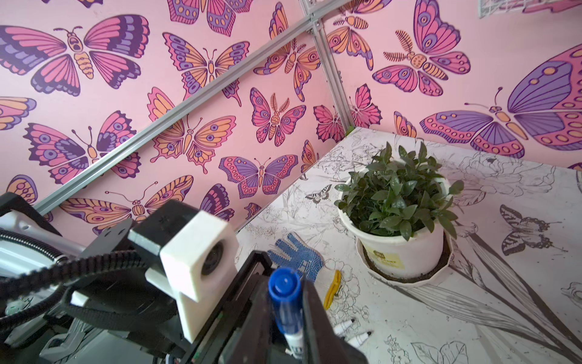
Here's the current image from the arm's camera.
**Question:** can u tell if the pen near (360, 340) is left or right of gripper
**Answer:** right

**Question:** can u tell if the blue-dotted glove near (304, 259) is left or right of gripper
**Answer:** right

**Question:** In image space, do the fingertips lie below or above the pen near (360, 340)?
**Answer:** above

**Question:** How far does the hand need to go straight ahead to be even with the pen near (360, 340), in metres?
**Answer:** 0.122 m

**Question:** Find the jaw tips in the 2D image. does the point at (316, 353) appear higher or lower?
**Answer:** lower

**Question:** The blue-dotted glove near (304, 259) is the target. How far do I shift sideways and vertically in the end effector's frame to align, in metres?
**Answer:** right by 0.049 m and down by 0.297 m

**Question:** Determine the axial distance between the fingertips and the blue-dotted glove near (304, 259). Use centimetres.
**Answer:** 29.2 cm

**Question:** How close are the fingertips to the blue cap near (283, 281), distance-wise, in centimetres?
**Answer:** 1.4 cm

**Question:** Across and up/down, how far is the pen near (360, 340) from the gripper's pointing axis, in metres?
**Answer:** right by 0.124 m and down by 0.283 m

